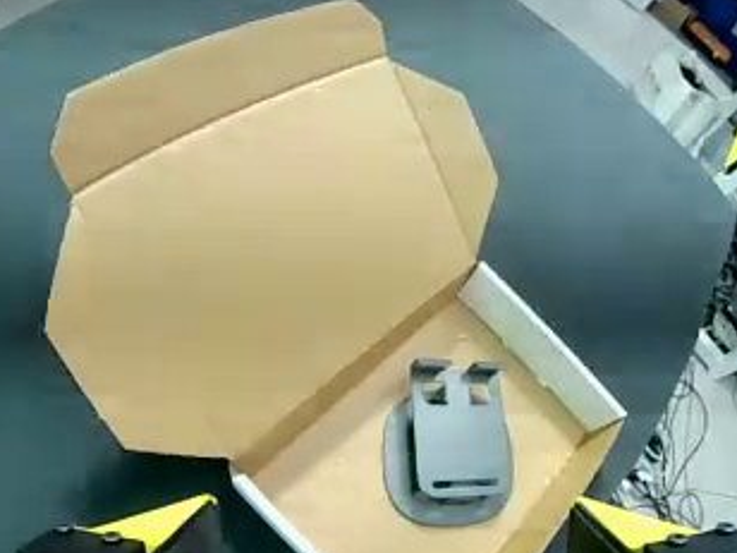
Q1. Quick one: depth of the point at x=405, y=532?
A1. ~0.254 meters

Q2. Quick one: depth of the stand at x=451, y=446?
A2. ~0.266 meters

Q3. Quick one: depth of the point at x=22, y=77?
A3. ~0.350 meters

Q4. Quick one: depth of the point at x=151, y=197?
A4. ~0.198 meters

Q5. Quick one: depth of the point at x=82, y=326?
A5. ~0.176 meters

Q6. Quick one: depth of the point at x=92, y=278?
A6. ~0.180 meters

